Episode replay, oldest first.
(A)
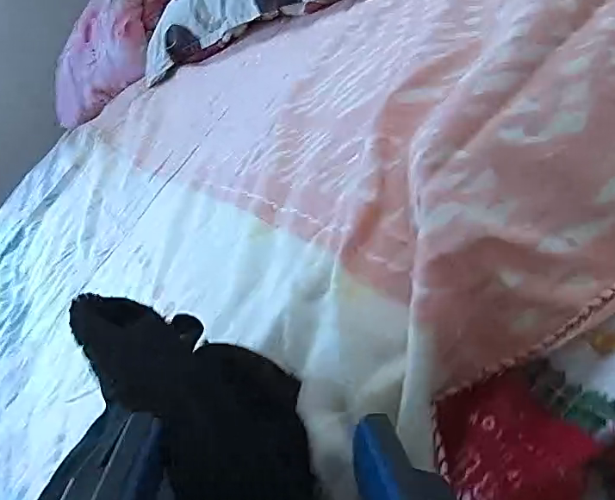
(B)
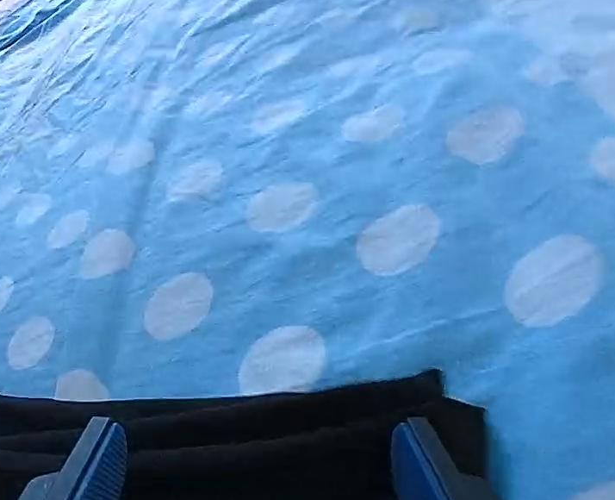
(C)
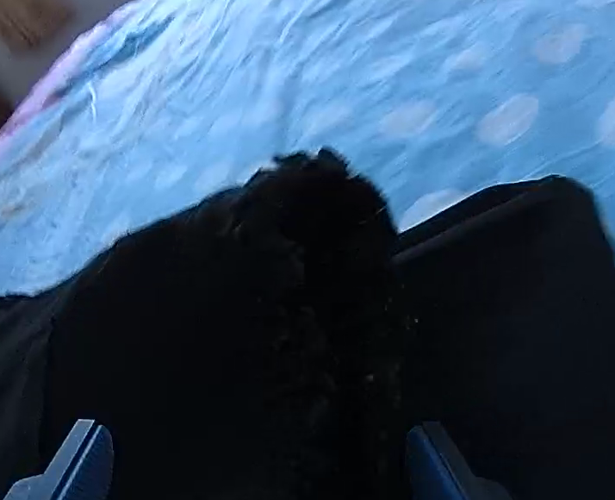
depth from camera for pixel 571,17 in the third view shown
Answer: The depth is 0.230 meters.
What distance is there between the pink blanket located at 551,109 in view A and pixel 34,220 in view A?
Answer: Roughly 0.883 meters in a straight line.
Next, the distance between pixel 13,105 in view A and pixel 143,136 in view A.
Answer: approx 1.777 meters
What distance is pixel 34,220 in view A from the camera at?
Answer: About 0.847 meters.
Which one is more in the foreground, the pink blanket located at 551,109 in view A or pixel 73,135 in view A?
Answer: Closer: the pink blanket located at 551,109 in view A
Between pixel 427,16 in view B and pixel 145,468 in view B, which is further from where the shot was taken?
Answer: I think pixel 427,16 in view B.
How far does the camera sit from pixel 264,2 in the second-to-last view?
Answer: It's roughly 0.387 meters from the lens.
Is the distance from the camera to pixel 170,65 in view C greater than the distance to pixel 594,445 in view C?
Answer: yes
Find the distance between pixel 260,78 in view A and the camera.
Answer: The camera is 0.513 meters from pixel 260,78 in view A.
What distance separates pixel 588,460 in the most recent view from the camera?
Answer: Maybe 0.101 meters.
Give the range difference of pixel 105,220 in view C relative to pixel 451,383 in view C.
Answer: Pixel 105,220 in view C is 0.250 meters farther back.
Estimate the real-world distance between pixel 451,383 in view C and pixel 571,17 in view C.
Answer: They're about 0.208 meters apart.
